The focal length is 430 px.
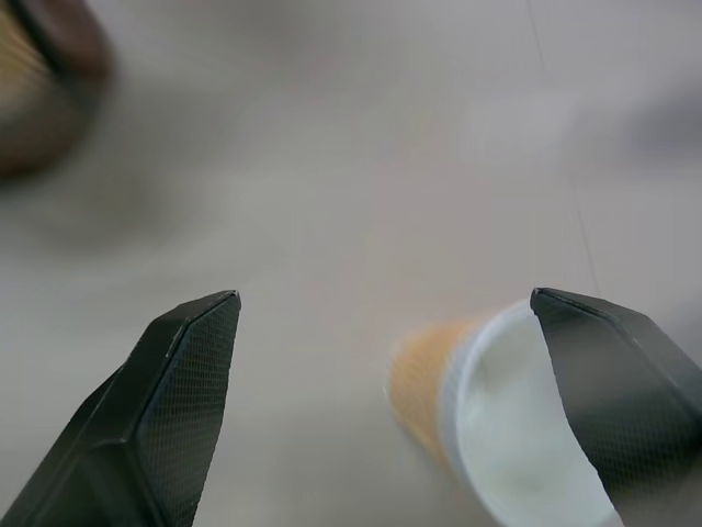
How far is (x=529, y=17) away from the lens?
271 millimetres

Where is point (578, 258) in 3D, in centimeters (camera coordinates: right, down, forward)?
(14.0, -0.3, 25.9)

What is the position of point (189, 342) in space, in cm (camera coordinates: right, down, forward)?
(-2.6, 1.3, 7.2)

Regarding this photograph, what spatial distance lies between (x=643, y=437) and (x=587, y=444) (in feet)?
0.049

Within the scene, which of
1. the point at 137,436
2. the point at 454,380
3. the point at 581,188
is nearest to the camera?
the point at 137,436

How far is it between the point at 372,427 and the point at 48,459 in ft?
0.538

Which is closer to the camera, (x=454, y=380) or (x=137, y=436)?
(x=137, y=436)

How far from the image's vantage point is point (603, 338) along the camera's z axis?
0.074 m

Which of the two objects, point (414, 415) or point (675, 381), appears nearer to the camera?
point (675, 381)

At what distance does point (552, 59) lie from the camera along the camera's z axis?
0.272 metres

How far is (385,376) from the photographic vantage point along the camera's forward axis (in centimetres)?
21.3

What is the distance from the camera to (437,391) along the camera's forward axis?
0.163 metres

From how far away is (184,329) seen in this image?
0.239 ft

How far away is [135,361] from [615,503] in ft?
0.266

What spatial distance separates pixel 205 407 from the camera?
0.078 meters

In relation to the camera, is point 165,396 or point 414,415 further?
point 414,415

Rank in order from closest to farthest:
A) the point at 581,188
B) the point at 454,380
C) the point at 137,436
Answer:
the point at 137,436 < the point at 454,380 < the point at 581,188

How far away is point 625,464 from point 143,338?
0.081 metres

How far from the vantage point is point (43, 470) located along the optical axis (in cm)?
5.6

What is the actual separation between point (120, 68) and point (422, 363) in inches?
7.35

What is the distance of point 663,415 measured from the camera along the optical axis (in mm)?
62

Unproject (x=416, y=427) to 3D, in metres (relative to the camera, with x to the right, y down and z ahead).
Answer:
(0.032, 0.075, 0.197)
